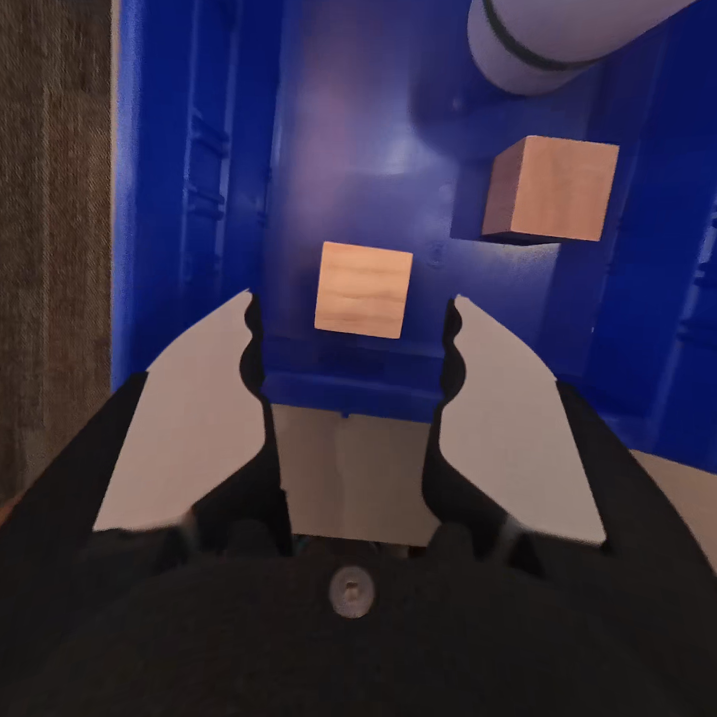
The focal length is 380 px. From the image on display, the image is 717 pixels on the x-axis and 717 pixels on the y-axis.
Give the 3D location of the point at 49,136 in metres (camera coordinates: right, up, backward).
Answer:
(-0.721, 0.525, -0.848)

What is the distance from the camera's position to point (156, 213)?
4.31 inches

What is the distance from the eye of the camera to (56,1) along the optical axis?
0.773 m

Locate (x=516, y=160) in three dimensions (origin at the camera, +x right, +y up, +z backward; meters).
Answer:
(0.067, 0.086, -0.158)

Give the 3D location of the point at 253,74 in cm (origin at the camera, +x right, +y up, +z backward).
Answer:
(-4.4, 11.9, -14.9)

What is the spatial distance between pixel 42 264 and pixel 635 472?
1.222 meters

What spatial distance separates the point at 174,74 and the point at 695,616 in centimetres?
16.0

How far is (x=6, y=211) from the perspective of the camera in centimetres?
89.3

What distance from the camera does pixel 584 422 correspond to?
0.266 ft

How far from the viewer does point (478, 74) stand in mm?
175

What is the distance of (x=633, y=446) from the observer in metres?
0.175

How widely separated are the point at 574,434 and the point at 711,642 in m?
0.033

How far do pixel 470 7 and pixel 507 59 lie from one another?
4.0cm

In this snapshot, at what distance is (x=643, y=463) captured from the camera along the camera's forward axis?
0.235 metres

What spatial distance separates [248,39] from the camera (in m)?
0.138

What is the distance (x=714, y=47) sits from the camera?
0.149m

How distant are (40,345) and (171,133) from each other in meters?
1.159
